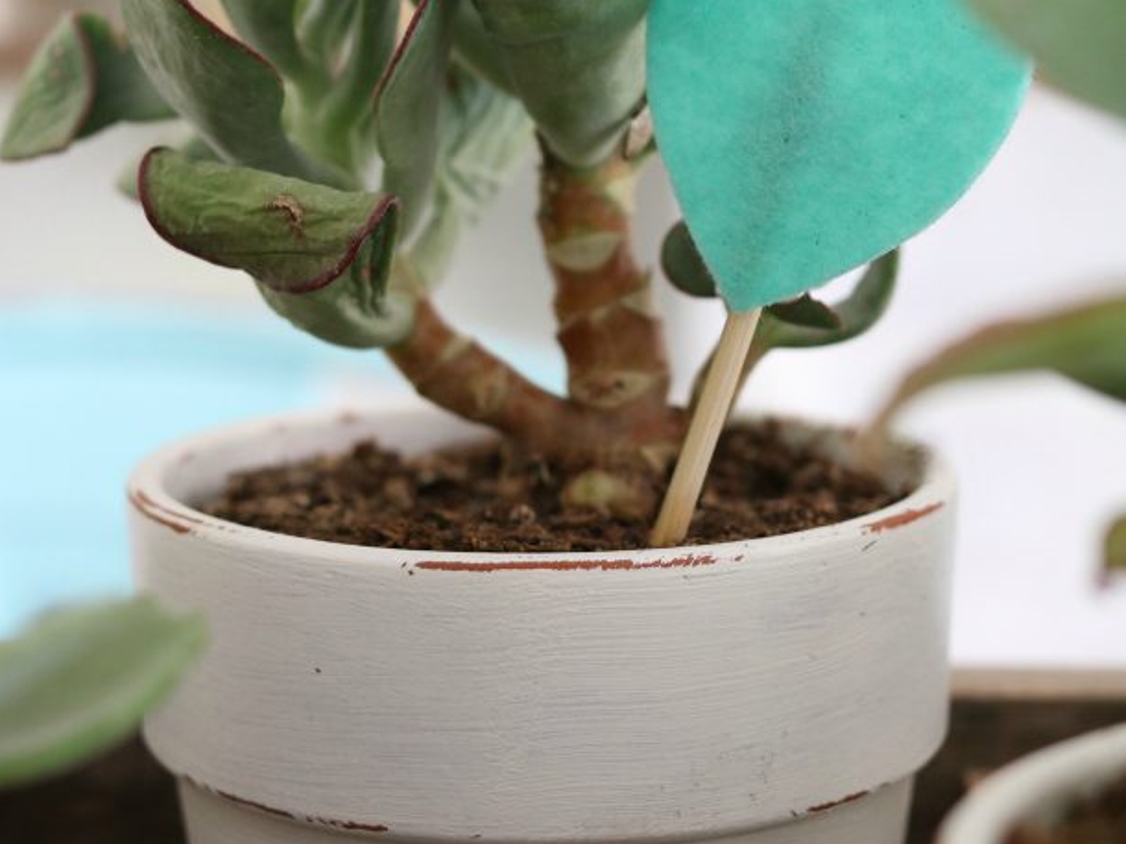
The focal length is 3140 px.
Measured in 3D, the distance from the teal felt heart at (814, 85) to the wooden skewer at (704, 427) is 0.06 metres.
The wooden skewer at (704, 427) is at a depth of 0.40 metres.
